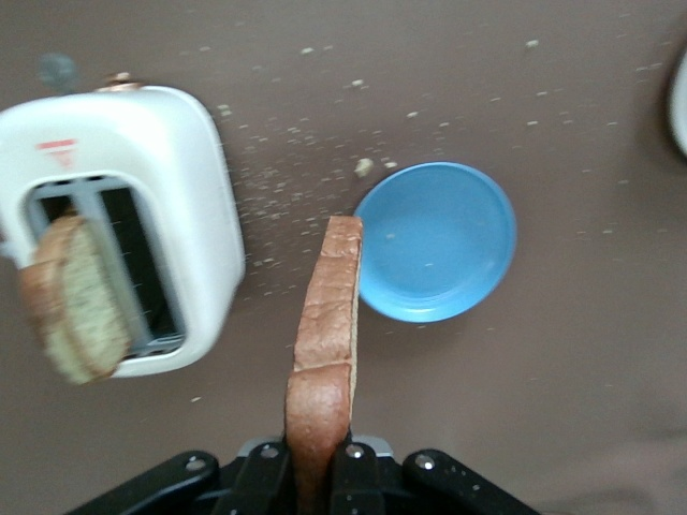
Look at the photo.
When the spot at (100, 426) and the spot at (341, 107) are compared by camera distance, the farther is the spot at (100, 426).
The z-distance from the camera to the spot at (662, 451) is 70.3 centimetres.
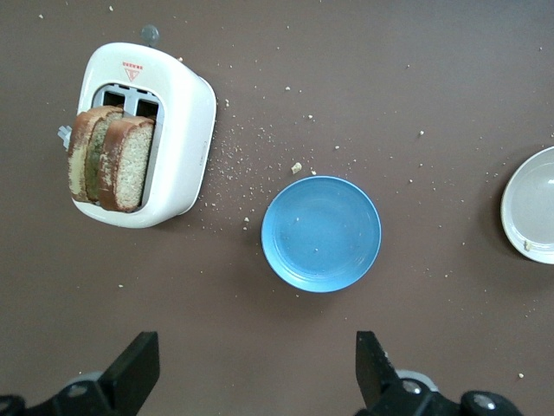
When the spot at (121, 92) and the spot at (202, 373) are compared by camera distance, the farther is the spot at (202, 373).
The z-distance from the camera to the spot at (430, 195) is 56.1 centimetres.
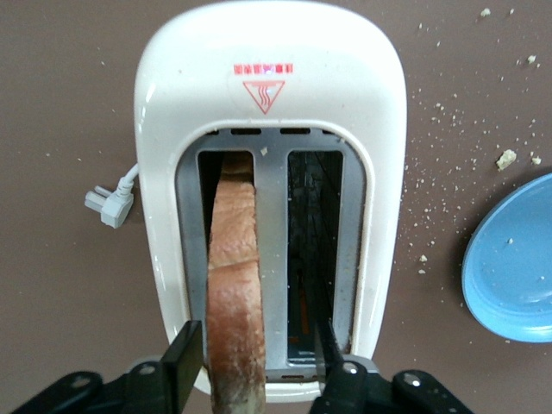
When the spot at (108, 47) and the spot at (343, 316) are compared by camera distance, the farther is the spot at (108, 47).
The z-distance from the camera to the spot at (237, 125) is 14.3 centimetres.
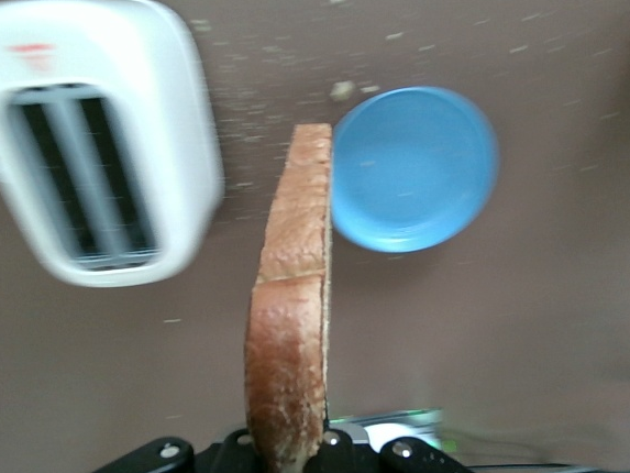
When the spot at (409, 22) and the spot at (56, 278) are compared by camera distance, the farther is the spot at (56, 278).
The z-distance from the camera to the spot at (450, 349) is 65.0 centimetres.
